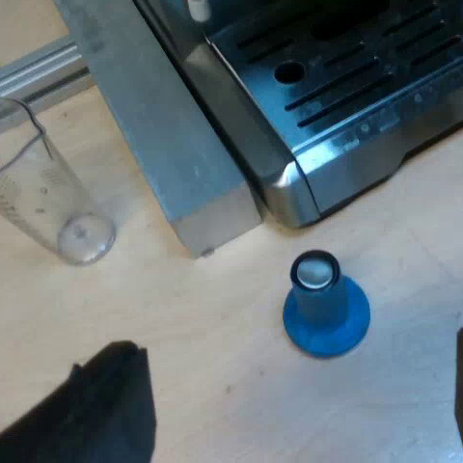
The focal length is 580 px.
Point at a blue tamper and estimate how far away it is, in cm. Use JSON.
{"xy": [324, 309], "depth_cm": 30.0}
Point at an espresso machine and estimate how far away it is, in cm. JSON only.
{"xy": [255, 145], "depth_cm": 34.8}
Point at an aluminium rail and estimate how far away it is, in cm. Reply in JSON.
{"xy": [28, 72], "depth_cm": 43.7}
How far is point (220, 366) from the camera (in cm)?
34.4
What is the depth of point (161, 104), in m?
0.374
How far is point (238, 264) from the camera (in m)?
0.373
